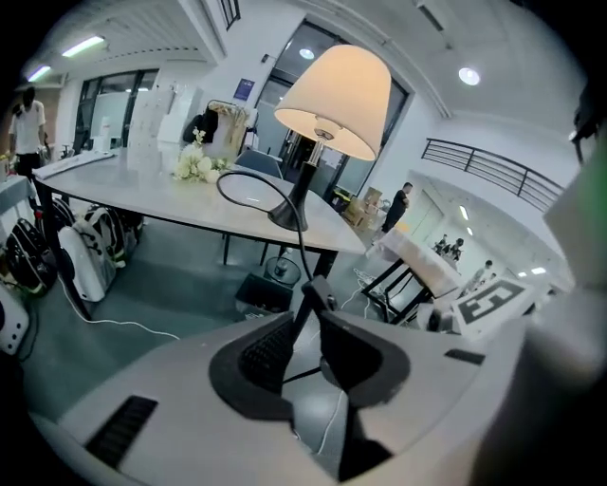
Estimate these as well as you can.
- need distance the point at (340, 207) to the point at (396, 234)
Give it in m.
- 2.968 metres
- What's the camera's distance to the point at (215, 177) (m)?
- 0.334 metres
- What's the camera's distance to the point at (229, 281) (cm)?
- 90.6 centimetres
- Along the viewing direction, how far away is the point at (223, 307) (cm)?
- 74.4 centimetres
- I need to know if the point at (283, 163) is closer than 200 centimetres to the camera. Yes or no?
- No
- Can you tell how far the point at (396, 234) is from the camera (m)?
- 1.081 metres
